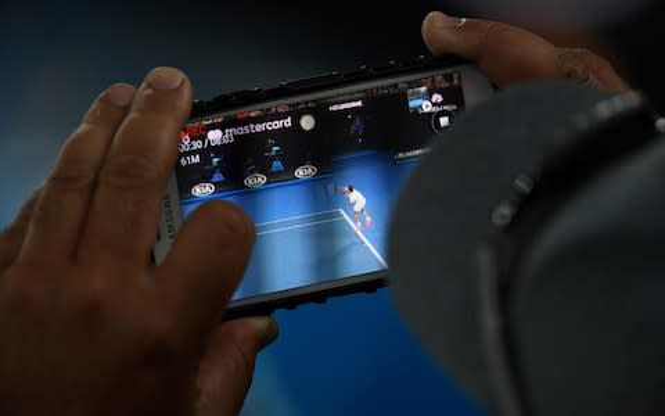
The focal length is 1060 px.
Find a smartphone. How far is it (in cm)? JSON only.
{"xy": [315, 171], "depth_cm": 43.1}
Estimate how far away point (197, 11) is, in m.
0.547
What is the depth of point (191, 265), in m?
0.321
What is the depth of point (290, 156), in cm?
43.1
